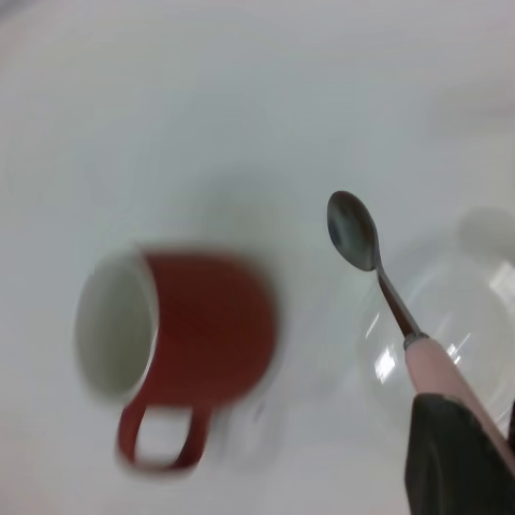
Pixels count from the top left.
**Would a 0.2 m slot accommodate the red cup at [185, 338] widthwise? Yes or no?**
Yes.

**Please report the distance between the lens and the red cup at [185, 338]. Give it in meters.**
Roughly 0.323 m.

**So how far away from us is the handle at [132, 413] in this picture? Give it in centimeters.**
Roughly 32.9 cm.

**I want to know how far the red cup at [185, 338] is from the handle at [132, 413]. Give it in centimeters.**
Roughly 4.7 cm.

